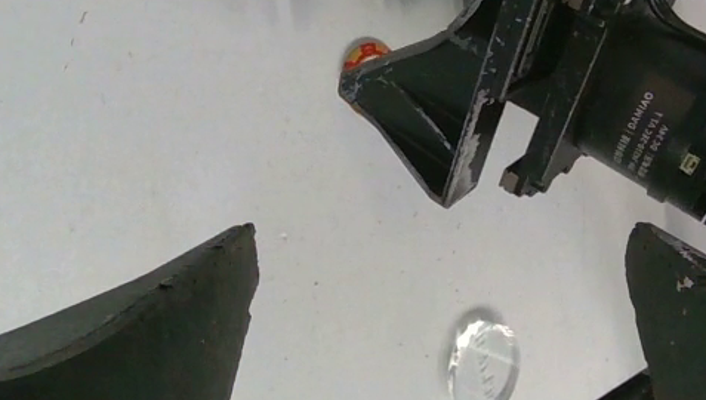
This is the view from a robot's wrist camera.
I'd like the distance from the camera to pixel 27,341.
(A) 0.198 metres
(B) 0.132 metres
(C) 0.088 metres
C
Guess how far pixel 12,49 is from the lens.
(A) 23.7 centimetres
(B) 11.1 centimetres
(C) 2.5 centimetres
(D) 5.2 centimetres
A
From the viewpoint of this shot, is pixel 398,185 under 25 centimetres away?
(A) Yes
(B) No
B
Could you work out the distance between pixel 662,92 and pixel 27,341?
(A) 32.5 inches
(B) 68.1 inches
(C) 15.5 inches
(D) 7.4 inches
D
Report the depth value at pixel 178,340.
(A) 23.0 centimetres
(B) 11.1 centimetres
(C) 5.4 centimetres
B
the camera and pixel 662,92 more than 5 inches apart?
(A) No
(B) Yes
B
